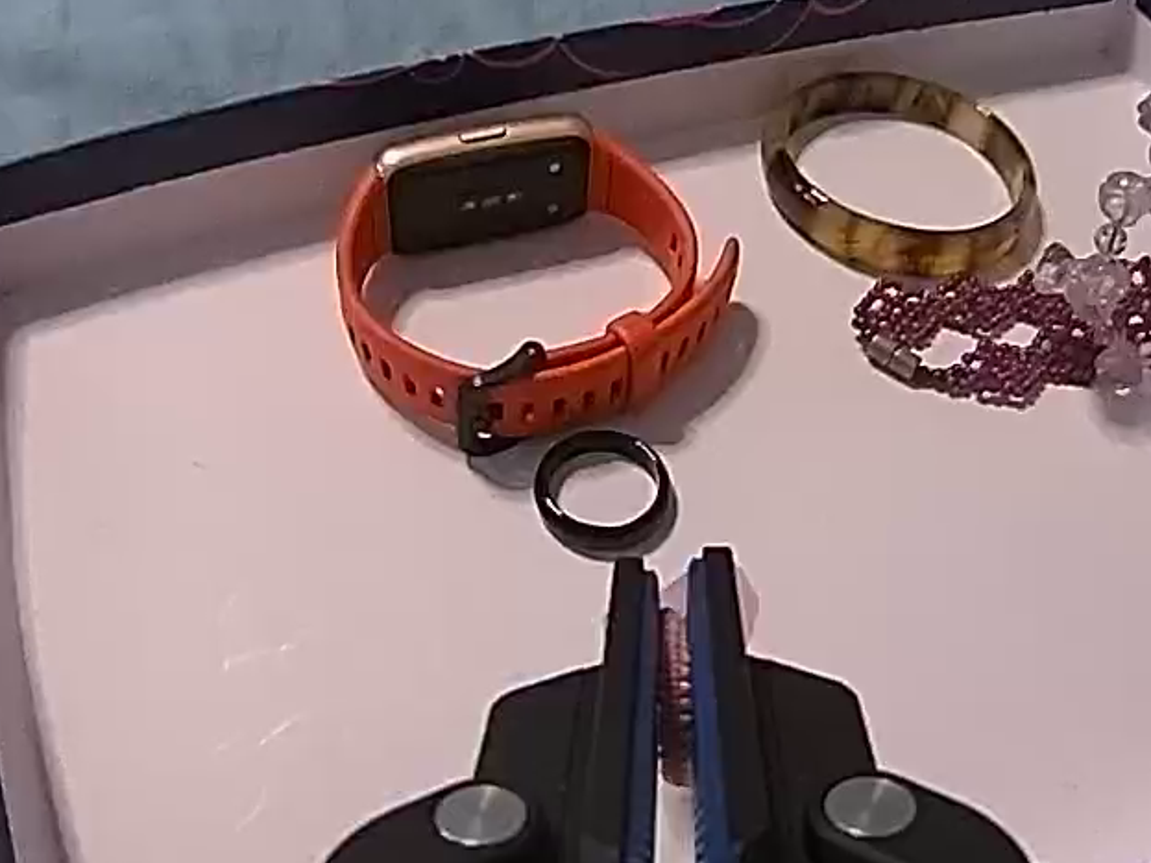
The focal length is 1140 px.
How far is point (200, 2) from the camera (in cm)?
38.7
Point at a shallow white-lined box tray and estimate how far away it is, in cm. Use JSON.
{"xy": [224, 610], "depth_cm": 16.6}
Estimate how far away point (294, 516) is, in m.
0.180
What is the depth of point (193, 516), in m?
0.178
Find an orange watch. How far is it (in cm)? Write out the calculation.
Pixel: (501, 178)
Endpoints: (346, 330), (691, 220)
Apparent span = √((691 − 346)² + (330 − 220)²) = 362 px
Actual span ≈ 6.7 cm
Distance = focal length × actual span / apparent span = 1140 × 6.7 / 362 = 21.1 cm
